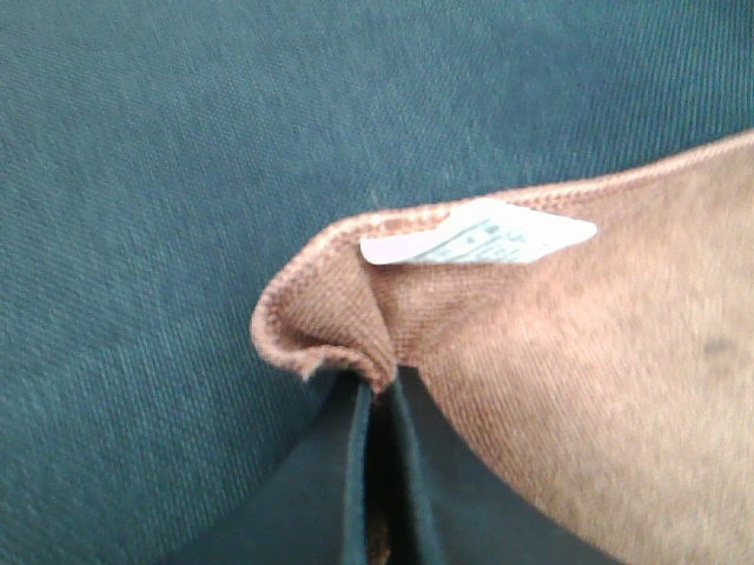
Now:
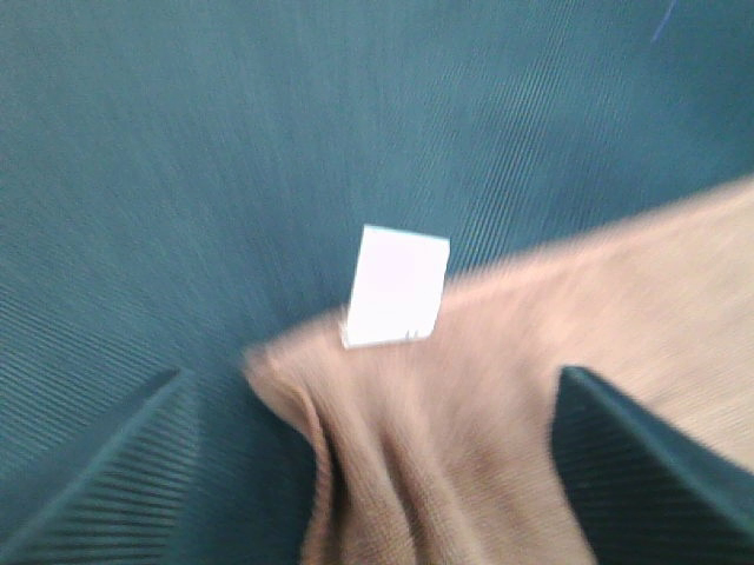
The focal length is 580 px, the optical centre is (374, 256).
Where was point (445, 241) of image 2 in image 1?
moved
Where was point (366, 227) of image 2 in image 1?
moved
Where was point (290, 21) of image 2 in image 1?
out of view
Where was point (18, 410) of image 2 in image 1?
out of view
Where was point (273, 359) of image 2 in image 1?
moved
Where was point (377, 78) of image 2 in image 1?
out of view
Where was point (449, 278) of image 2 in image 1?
moved
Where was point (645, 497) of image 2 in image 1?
on the gripper
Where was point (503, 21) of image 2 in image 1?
out of view
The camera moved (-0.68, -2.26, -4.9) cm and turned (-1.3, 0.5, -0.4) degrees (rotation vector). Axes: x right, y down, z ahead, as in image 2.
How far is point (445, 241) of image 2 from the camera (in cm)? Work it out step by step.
Match in image 1: it moved, so can't triangulate
Estimated depth ~ 23.4 cm
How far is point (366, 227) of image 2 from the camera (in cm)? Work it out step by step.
Match in image 1: it moved, so can't triangulate
Estimated depth ~ 23.8 cm
